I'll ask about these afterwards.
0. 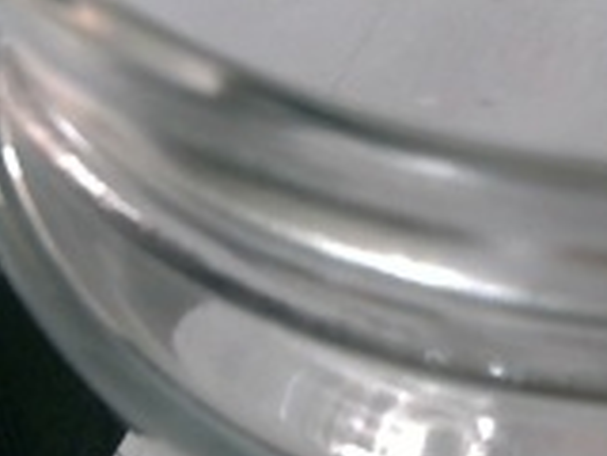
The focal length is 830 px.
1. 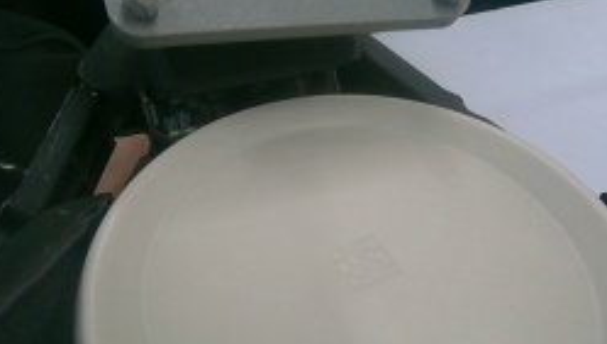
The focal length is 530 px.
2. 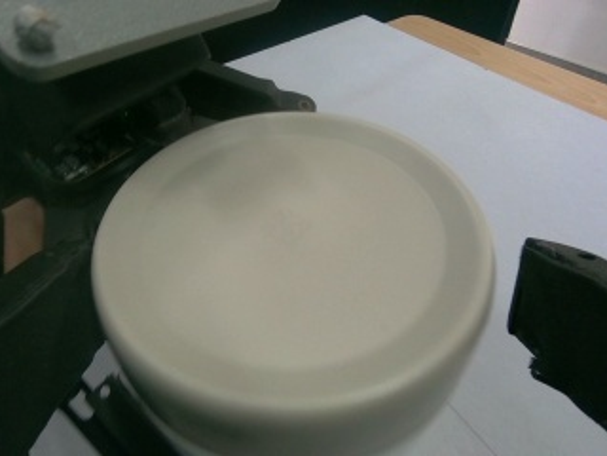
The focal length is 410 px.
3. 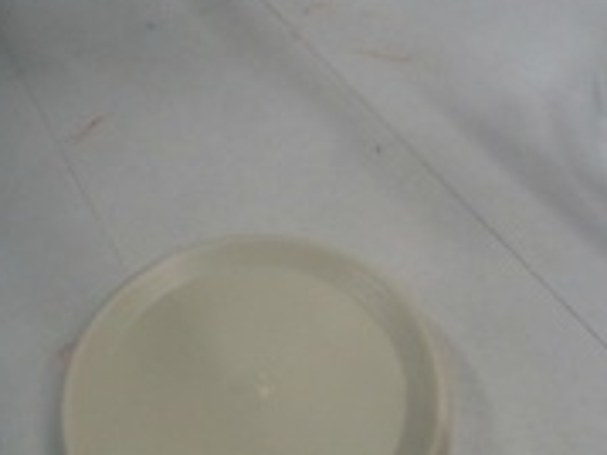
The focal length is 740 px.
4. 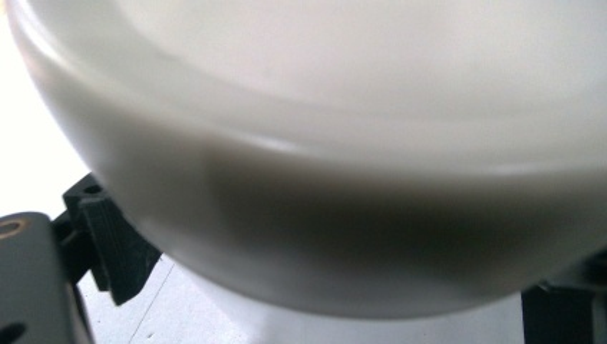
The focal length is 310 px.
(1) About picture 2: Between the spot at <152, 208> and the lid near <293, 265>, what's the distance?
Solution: 1.3 inches
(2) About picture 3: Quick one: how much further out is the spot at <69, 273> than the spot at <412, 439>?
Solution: 1.9 inches
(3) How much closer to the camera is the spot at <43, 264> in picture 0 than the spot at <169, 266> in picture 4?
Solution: 3.8 inches
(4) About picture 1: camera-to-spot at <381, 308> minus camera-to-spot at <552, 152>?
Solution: -11.5 inches
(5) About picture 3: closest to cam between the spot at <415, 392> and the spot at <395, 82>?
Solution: The spot at <415, 392>
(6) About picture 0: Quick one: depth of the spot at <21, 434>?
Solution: 3.3 inches
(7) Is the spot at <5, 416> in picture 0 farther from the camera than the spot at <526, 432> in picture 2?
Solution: No
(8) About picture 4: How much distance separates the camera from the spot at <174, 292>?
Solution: 7.0 inches
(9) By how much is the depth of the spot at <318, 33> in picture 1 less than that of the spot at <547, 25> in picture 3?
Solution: 7.0 inches
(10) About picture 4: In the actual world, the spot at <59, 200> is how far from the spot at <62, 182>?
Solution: 0.5 inches
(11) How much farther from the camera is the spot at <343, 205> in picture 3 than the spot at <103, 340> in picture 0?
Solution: 4.9 inches
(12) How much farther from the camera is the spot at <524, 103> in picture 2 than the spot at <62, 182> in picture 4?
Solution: 8.0 inches
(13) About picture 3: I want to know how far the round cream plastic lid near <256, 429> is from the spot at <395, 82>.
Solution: 5.5 inches
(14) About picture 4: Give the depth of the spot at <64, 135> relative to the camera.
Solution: 9.3 inches
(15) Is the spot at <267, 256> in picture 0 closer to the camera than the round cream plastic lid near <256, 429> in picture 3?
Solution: Yes
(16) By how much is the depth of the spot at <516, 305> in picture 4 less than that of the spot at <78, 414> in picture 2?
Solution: 1.4 inches
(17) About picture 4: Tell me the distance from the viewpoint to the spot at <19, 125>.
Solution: 9.5 inches
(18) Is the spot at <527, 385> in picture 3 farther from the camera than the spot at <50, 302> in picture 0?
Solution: Yes
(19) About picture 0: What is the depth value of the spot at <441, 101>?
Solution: 9.2 inches
